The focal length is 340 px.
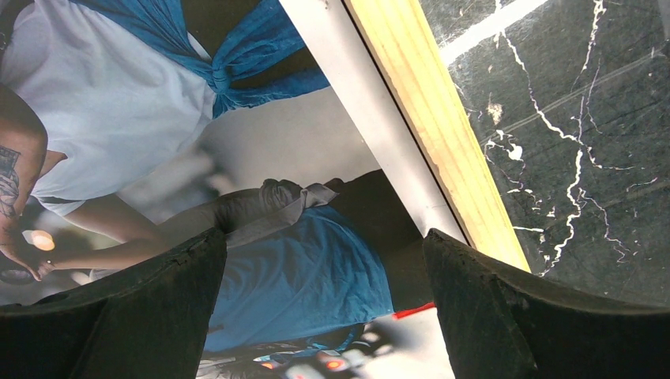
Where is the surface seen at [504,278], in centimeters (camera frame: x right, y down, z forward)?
(4.6, 2.2, 8.9)

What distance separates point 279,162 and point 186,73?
0.146 ft

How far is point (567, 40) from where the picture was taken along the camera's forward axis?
0.120 meters

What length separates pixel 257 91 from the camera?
11.9 cm

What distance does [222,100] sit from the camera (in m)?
0.120

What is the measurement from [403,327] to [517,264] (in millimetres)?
69

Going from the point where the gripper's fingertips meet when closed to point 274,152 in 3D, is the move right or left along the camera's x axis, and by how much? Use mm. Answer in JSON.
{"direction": "left", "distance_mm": 18}

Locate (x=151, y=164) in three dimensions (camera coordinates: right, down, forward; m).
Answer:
(-0.068, -0.011, 0.130)

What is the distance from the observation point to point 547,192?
15.3 centimetres

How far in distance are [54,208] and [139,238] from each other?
34mm

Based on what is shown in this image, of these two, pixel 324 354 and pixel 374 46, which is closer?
pixel 374 46

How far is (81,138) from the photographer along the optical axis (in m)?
0.122

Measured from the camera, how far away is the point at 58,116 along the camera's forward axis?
0.118 meters

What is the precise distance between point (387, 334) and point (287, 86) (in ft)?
0.479

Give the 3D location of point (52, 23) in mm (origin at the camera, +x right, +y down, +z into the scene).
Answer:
(-84, -52, 103)

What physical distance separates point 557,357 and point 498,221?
102mm

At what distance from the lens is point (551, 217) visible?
161 mm

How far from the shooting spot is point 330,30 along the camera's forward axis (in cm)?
11.0

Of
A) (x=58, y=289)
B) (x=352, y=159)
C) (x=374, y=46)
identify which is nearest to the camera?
(x=374, y=46)

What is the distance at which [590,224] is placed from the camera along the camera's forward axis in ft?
0.542

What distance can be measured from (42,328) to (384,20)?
0.375ft

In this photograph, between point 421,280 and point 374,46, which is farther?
point 421,280

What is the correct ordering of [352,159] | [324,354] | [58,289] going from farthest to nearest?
1. [324,354]
2. [58,289]
3. [352,159]

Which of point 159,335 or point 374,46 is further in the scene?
point 374,46

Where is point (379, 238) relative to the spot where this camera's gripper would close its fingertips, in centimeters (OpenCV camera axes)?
(2.6, 0.3, 0.8)

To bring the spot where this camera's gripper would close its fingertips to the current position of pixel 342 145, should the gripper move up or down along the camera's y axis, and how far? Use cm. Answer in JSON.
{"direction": "up", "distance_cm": 3.6}

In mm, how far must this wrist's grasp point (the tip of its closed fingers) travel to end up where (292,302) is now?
48
